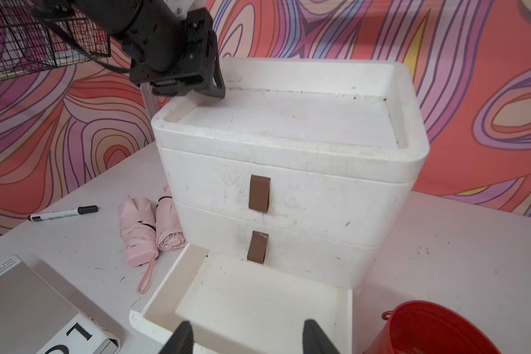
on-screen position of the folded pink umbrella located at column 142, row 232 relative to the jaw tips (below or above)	Above.
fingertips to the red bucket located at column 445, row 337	27 cm.
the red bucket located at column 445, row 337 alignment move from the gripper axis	Right by 21 cm; down by 14 cm.
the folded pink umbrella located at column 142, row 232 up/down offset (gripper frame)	Down by 15 cm.
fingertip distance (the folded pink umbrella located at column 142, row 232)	40 cm.
